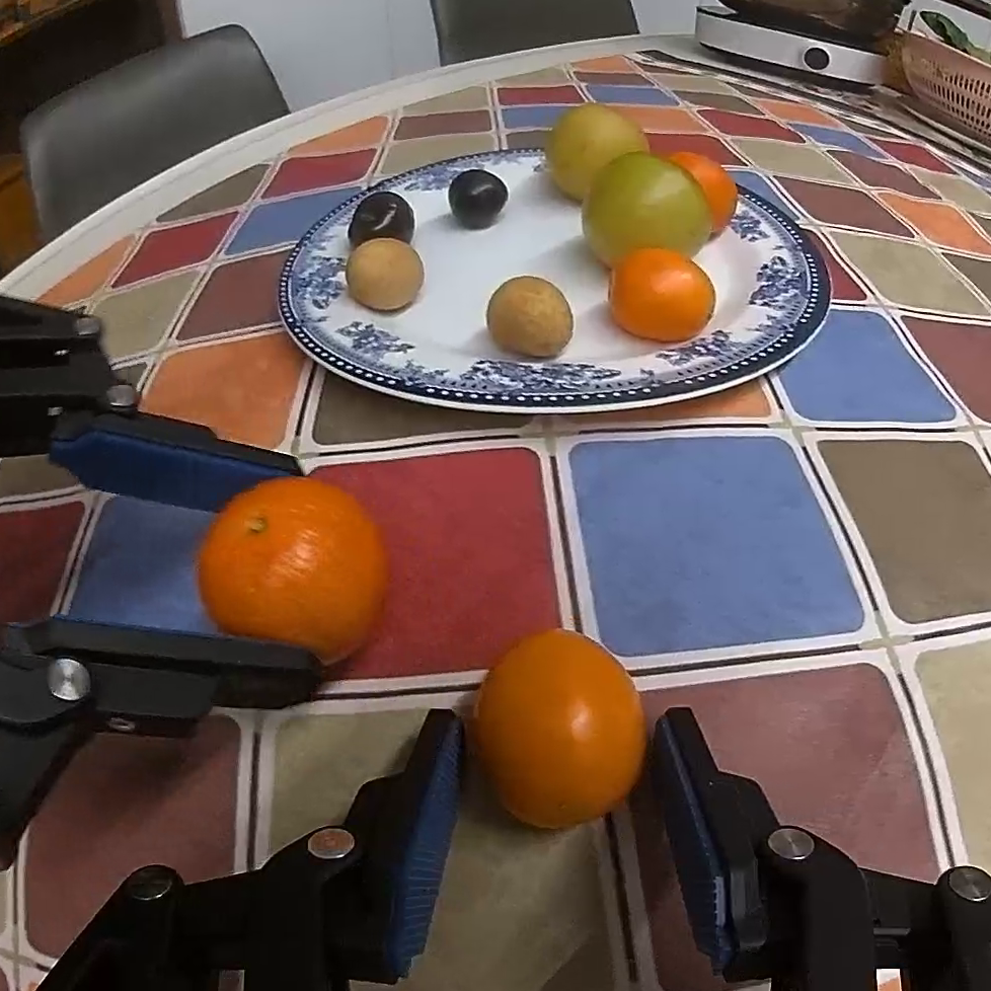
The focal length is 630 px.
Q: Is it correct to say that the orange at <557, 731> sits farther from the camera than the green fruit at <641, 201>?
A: no
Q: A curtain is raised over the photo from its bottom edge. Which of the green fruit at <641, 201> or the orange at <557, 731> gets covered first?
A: the orange
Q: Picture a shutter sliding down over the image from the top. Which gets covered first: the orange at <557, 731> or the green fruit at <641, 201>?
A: the green fruit
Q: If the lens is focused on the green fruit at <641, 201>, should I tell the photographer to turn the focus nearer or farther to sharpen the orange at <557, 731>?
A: nearer
